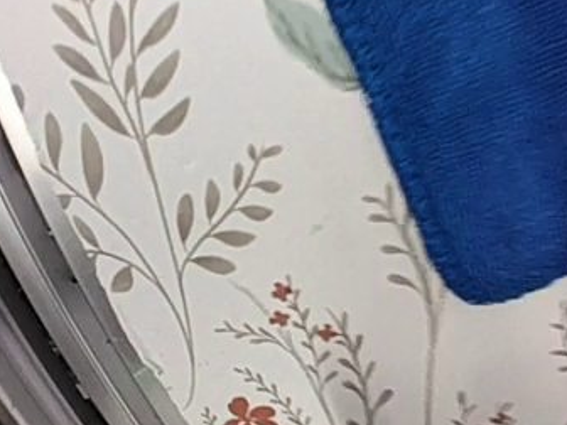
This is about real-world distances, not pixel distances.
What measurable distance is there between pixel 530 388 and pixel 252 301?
0.227 feet

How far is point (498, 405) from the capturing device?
0.416ft

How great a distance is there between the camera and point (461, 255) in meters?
0.110

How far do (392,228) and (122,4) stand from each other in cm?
6.6

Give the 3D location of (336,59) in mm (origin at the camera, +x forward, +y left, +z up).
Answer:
(97, -9, 26)

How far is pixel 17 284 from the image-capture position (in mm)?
150

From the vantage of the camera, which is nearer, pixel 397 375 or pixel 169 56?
pixel 169 56

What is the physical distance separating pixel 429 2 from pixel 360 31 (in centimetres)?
1.3

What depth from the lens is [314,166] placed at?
0.106 m

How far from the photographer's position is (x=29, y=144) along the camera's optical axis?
0.362 ft

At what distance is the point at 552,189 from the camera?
10.2 cm

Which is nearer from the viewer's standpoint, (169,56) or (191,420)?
(169,56)

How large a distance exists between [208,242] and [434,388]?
0.062m

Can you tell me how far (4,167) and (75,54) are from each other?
0.046 meters

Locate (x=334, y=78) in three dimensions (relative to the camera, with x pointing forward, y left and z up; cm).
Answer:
(9.9, -0.9, 2.3)

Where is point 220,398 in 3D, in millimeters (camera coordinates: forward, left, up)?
(133, 15, -45)

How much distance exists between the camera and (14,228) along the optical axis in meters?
0.138

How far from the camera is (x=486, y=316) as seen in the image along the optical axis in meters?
0.116

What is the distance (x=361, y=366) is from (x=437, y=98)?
0.062m

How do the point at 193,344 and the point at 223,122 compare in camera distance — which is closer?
the point at 223,122

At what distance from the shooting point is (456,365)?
0.402 ft
